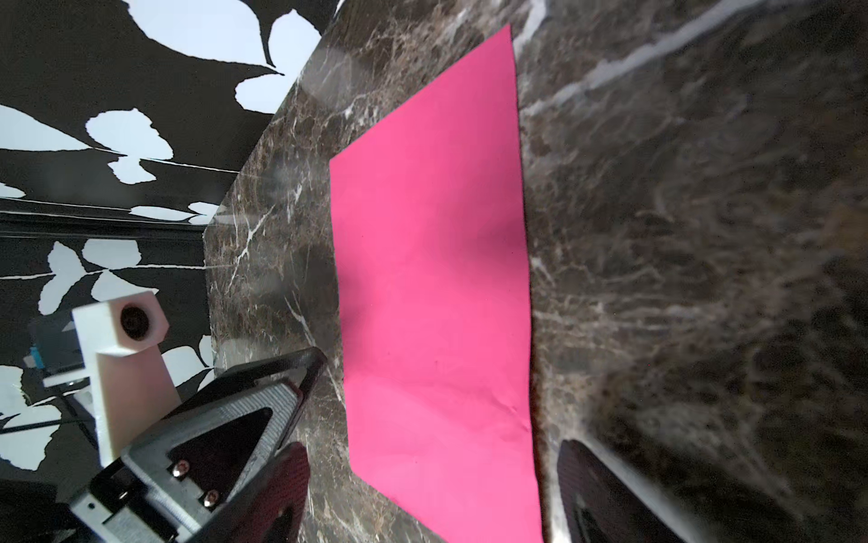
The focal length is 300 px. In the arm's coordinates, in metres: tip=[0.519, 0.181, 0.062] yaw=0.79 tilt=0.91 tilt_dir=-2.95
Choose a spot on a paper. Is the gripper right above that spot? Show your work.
Paper: at (426, 179)
Spot straight below the gripper: (506, 412)
Gap right in the picture ~ -0.043 m
Gap up in the picture ~ 0.096 m
Picture right, in the arm's axes = (cos(yaw), sin(yaw)) = (cos(0.79), sin(0.79)) = (0.704, 0.710)
Picture up, in the arm's axes = (-sin(yaw), cos(yaw)) = (-0.710, 0.704)
Move = gap right * picture right + gap up * picture up = -0.043 * (0.704, 0.710) + 0.096 * (-0.710, 0.704) = (-0.098, 0.037) m
New position = tip + move = (0.519, 0.181) + (-0.098, 0.037) = (0.421, 0.218) m
Distance to move = sqrt((-0.098)**2 + 0.037**2) = 0.105 m
Lined up (within 0.02 m)? 0.105 >= 0.02, so no
